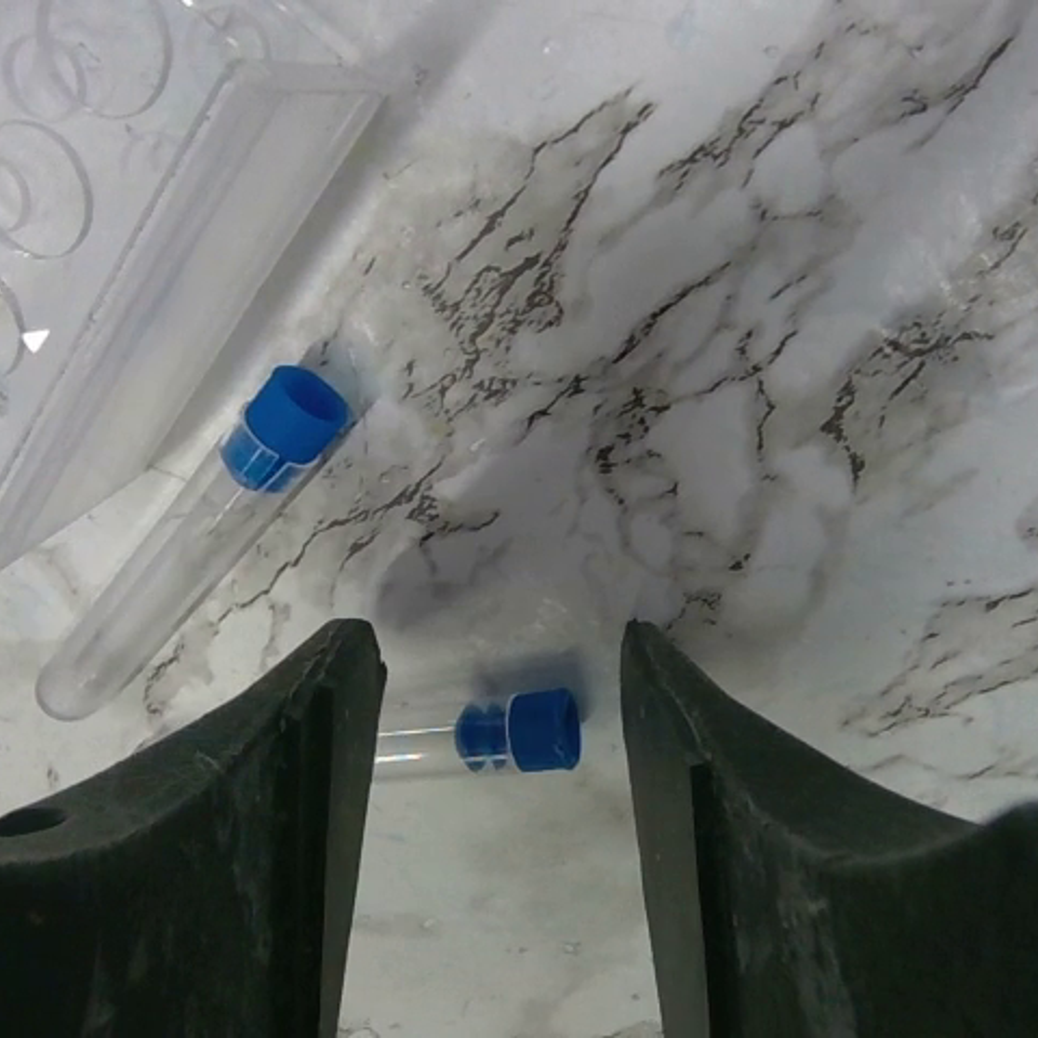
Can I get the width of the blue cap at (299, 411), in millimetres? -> 12 mm
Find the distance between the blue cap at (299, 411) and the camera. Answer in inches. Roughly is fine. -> 5 in
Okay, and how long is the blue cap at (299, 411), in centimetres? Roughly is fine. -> 2 cm
